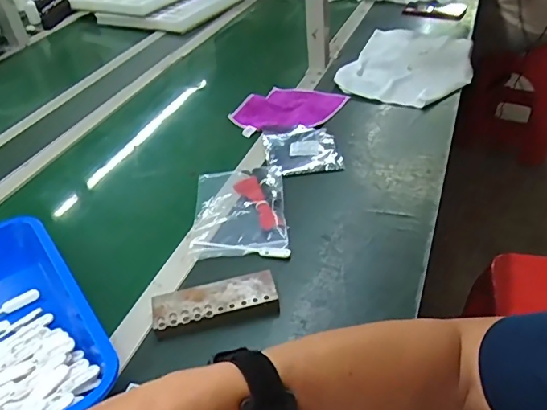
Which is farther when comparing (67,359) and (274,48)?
(274,48)

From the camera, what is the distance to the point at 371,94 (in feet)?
3.237

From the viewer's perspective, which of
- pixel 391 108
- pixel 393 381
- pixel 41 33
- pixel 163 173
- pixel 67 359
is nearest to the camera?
pixel 393 381

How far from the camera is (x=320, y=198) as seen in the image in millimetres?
733

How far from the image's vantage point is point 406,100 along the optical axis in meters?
0.983

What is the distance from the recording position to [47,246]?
2.138 ft

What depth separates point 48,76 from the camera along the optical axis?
1.456m

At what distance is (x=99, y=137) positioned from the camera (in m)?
0.988

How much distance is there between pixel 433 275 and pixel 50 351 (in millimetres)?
1380

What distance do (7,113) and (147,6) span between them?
1.587 feet

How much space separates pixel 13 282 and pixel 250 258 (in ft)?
1.074

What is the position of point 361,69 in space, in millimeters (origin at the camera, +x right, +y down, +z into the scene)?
(184, -283, 1008)

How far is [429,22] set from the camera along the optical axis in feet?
4.224

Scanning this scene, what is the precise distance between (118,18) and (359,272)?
1.124 m

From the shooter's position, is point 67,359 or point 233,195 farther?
point 233,195

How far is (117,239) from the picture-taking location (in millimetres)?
732

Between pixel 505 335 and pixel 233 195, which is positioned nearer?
pixel 505 335

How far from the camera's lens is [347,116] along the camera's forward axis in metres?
0.899

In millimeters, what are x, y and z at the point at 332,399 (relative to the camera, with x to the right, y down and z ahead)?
(37, 122, 301)

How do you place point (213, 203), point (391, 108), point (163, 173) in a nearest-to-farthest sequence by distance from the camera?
point (213, 203) → point (163, 173) → point (391, 108)

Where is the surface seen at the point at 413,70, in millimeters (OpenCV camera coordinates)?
(304, -294, 1050)

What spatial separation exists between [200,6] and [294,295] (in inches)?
39.55

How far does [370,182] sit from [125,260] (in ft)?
1.266
